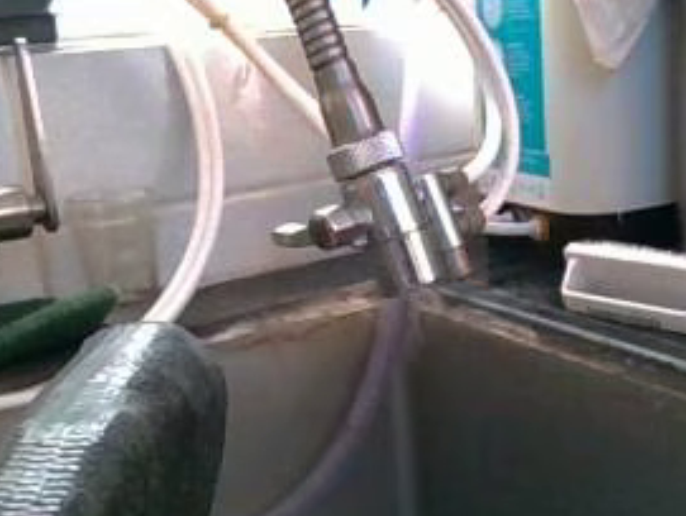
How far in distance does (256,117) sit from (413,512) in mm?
217

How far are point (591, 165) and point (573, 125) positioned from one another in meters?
0.02

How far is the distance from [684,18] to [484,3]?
0.366 ft

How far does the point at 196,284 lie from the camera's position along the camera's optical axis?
0.46 meters

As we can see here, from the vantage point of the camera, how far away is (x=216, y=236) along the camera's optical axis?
0.51 m

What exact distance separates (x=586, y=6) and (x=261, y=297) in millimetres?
202

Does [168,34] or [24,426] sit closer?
[24,426]

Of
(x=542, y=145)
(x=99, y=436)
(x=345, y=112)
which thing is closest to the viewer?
(x=99, y=436)

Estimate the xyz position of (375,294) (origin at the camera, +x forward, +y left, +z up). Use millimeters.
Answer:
(506, -17, -18)

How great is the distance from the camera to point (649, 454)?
1.191ft

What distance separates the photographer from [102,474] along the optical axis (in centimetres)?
7.3

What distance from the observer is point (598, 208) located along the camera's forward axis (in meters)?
0.47

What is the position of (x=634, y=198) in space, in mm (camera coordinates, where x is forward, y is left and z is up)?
(466, -137, 28)

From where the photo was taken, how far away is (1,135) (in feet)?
1.49

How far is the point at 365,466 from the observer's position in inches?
20.02

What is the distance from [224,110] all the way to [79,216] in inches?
3.50

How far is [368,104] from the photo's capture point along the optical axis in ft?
1.07

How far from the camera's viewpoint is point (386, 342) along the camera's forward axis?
499mm

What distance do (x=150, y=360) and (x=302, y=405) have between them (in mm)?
401

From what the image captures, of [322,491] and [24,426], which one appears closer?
[24,426]

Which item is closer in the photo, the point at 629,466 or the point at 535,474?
the point at 629,466

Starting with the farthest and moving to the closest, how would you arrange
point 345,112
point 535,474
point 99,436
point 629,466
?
point 535,474 > point 629,466 > point 345,112 > point 99,436

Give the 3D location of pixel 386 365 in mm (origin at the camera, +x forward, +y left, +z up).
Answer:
(501, -22, -53)
